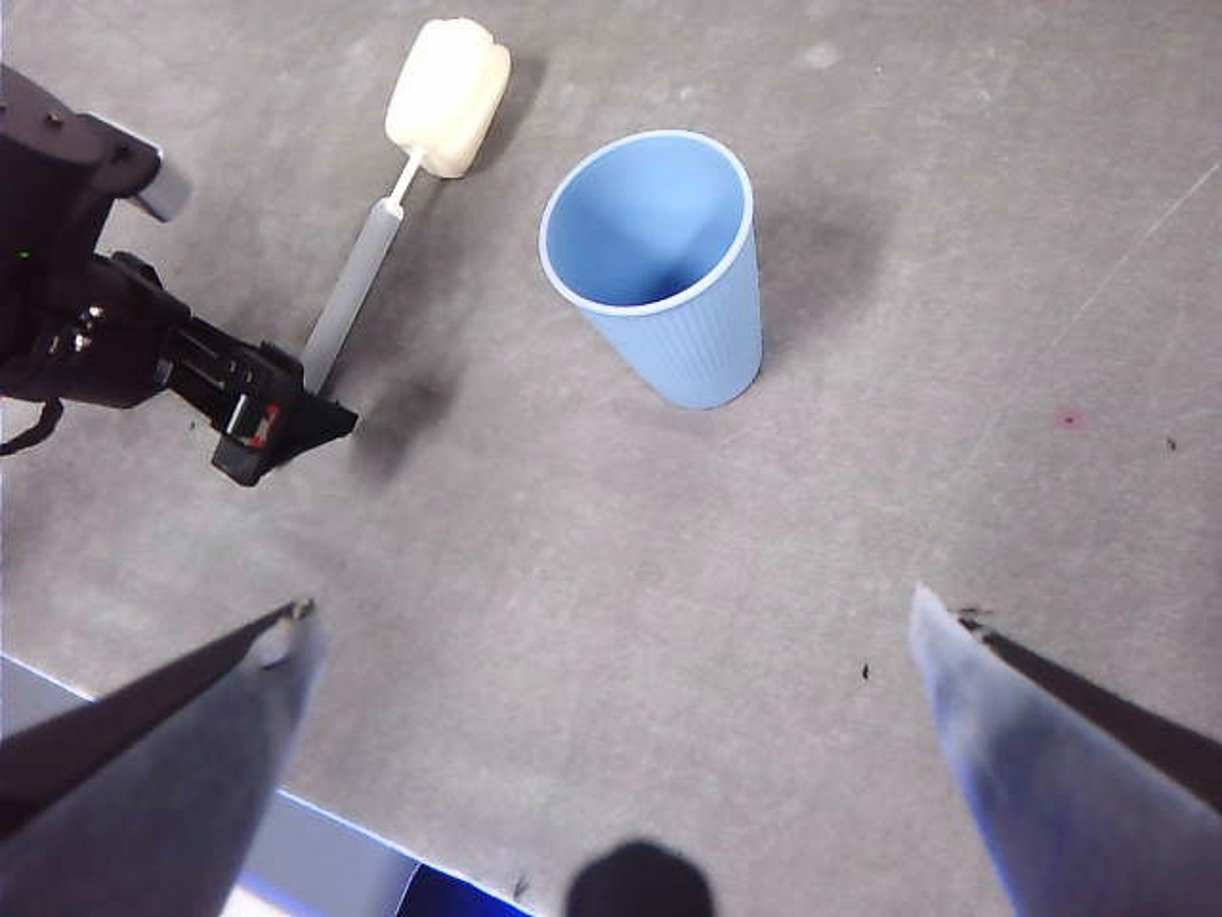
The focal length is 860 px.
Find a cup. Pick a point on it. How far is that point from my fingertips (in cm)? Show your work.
Where the fingertips would meet: pixel (625, 621), depth ≈ 13.4 cm
Cup: pixel (646, 234), depth ≈ 38.1 cm
Ahead = object depth − fingertip depth = 38.1 − 13.4 = 24.7 cm
Right of the fingertips ≈ 0.9 cm
Down from the fingertips ≈ -12.4 cm
Straight-line distance = √(ahead² + right² + down²) = √(24.7² + 0.9² + (-12.4)²) = 27.7 cm
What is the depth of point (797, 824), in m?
0.068
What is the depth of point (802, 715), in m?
0.340
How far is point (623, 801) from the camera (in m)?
0.347
